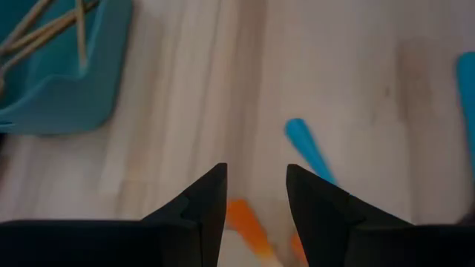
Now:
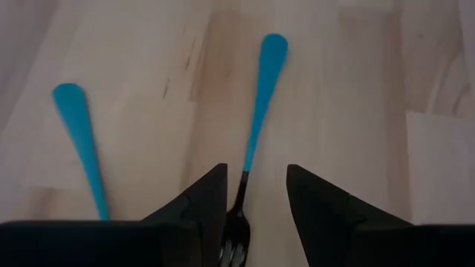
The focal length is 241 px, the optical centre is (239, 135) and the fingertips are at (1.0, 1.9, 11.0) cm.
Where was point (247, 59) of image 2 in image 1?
[445, 80]
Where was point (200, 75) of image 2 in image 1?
[402, 100]
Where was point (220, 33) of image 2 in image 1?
[409, 61]
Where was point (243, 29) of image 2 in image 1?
[432, 53]
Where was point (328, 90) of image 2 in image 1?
out of view
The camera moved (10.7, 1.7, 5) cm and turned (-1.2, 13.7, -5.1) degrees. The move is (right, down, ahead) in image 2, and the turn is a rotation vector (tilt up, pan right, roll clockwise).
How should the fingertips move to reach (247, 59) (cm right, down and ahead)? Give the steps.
Match in image 1: (445, 80)
Lens distortion: small
Corrected for the turn = (445, 80) rotated by (1.2, -13.7, 5.1) degrees = (365, 97)
Parallax in x = 365 - 247 = 118 px
Pixels from centre = 365 - 239 = 126 px
Depth = (focal length * move right - pixels from centre * move ahead) / parallax = (241 * 10.7 - 126 * 5) / 118 = (2578.7 - 630) / 118 = 1948.7 / 118 = 16.5 cm
Right of the camera = (x - centre x) * depth / focal length = (247 - 239) * 16.5 / 241 = 0.5 cm
Down from the camera = (y - centre y) * depth / focal length = (59 - 135) * 16.5 / 241 = -5.2 cm
From the fingertips = (right, down, depth) - fingertips = (0.5, -5.2, 16.5) - (1.0, 1.9, 11.0) = (-0.5, -7.1, 5.5) cm
Would closing now pinch that exact spot? no
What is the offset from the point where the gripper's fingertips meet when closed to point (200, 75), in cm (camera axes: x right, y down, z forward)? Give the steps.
Match in image 1: (402, 100)
Lens distortion: small
Corrected for the turn = (402, 100) rotated by (1.2, -13.7, 5.1) degrees = (331, 110)
Parallax in x = 331 - 200 = 131 px
Pixels from centre = 331 - 239 = 92 px
Depth = (focal length * move right - pixels from centre * move ahead) / parallax = (241 * 10.7 - 92 * 5) / 131 = (2578.7 - 460) / 131 = 2118.7 / 131 = 16.2 cm
Right of the camera = (x - centre x) * depth / focal length = (200 - 239) * 16.2 / 241 = -2.6 cm
Down from the camera = (y - centre y) * depth / focal length = (75 - 135) * 16.2 / 241 = -4.0 cm
From the fingertips = (right, down, depth) - fingertips = (-2.6, -4.0, 16.2) - (1.0, 1.9, 11.0) = (-3.6, -5.9, 5.2) cm
Would closing now pinch that exact spot? no
